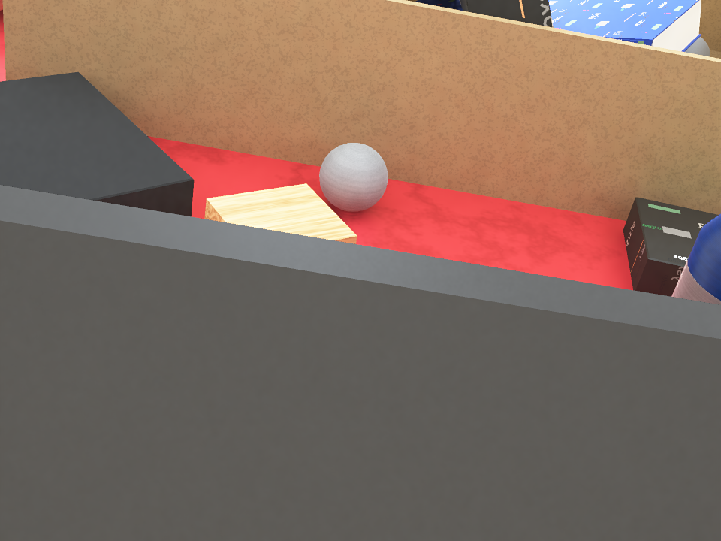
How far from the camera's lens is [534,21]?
668 mm

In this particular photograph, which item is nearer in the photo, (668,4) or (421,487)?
(421,487)

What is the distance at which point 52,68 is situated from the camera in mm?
623

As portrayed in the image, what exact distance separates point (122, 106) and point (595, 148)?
12.30 inches

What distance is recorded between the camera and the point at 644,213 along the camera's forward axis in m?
0.61

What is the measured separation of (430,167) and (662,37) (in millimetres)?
211

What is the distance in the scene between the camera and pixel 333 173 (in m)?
0.58

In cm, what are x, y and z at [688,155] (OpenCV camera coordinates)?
(21.4, -7.5, 63.1)

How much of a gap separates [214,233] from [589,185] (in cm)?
39.8

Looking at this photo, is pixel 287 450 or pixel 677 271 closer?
pixel 287 450

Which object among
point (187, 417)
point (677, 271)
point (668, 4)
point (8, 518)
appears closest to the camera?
point (187, 417)

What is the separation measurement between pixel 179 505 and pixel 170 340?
78 mm

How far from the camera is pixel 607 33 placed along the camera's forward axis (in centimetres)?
70.2

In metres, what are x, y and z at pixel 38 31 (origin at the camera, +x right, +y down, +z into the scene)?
(-0.203, -0.151, 0.610)

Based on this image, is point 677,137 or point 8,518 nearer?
point 8,518

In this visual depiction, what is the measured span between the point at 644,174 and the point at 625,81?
6.9cm

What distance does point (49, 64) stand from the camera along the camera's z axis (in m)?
0.62

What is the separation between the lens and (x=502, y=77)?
1.997ft

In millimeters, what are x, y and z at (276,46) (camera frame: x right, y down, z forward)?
(-53, -141, 606)

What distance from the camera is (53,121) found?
0.56m

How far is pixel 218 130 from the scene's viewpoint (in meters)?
0.64

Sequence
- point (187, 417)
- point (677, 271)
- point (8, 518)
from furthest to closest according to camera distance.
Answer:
1. point (677, 271)
2. point (8, 518)
3. point (187, 417)

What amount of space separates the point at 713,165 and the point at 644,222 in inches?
2.86
